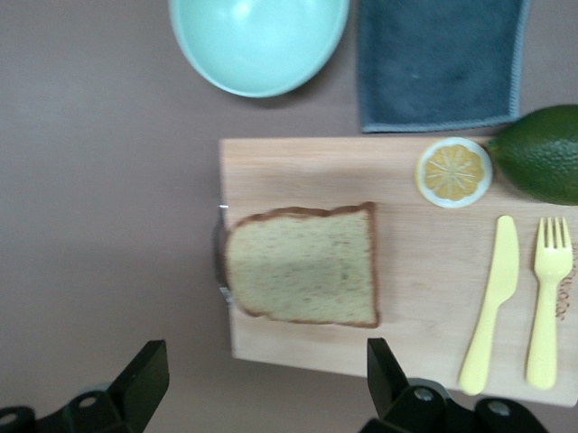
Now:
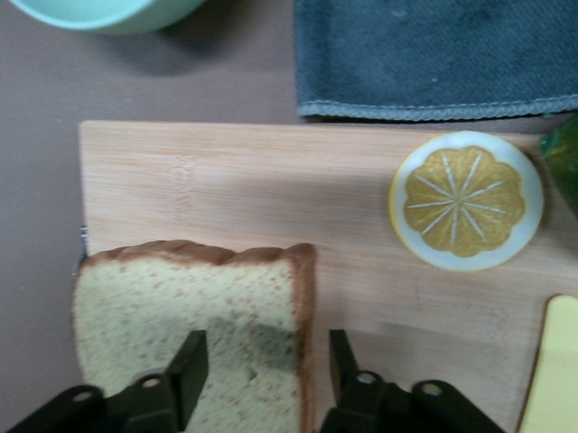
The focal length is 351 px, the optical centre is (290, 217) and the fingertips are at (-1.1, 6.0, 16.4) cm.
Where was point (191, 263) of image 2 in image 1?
[306, 217]
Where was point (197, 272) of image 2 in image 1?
[310, 222]
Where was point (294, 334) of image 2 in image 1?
[369, 249]
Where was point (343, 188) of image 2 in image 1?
[389, 170]
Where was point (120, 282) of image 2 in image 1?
[260, 234]
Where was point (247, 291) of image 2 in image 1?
[340, 230]
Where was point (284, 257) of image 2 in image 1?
[363, 208]
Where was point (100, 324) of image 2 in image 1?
[246, 261]
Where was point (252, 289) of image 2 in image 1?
[344, 228]
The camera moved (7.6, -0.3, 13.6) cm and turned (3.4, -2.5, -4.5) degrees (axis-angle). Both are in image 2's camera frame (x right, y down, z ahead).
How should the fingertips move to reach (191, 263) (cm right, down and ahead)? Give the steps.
Match in image 1: (306, 217)
Lens distortion: small
Corrected for the turn = (306, 217) rotated by (-3.4, 2.5, 4.5) degrees = (321, 240)
Disparity in x = 321 - 191 = 130 px
Pixels from centre = 321 - 290 = 31 px
Depth = (focal length * move right - pixels from centre * move ahead) / disparity = (351 * 7.6 - 31 * 13.6) / 130 = (2667.6 - 421.6) / 130 = 2246 / 130 = 17.3 cm
Right of the camera = (x - centre x) * depth / focal length = (191 - 290) * 17.3 / 351 = -4.9 cm
Down from the camera = (y - centre y) * depth / focal length = (263 - 217) * 17.3 / 351 = 2.3 cm
Offset = (right, down, depth) - fingertips = (-4.9, 2.3, 17.3) - (-1.1, 6.0, 16.4) = (-3.8, -3.7, 0.9) cm
Is that point where the fingertips would close? no
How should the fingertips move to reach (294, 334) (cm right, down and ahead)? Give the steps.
Match in image 1: (369, 249)
Lens distortion: small
Corrected for the turn = (369, 249) rotated by (-3.4, 2.5, 4.5) degrees = (382, 277)
Disparity in x = 382 - 294 = 88 px
Pixels from centre = 382 - 290 = 92 px
Depth = (focal length * move right - pixels from centre * move ahead) / disparity = (351 * 7.6 - 92 * 13.6) / 88 = (2667.6 - 1251.2) / 88 = 1416.4 / 88 = 16.1 cm
Right of the camera = (x - centre x) * depth / focal length = (294 - 290) * 16.1 / 351 = 0.2 cm
Down from the camera = (y - centre y) * depth / focal length = (334 - 217) * 16.1 / 351 = 5.4 cm
Offset = (right, down, depth) - fingertips = (0.2, 5.4, 16.1) - (-1.1, 6.0, 16.4) = (1.3, -0.6, -0.3) cm
Is that point where the fingertips would close? yes
